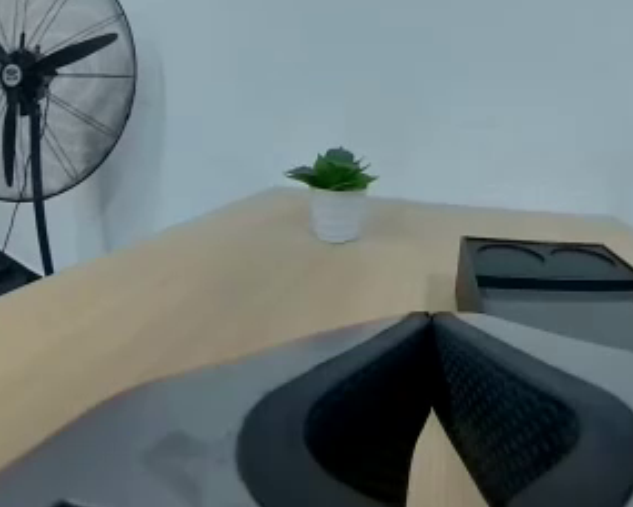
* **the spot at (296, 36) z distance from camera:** 81.3cm
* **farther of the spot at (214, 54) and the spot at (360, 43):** the spot at (214, 54)
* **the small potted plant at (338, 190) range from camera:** 53.5cm
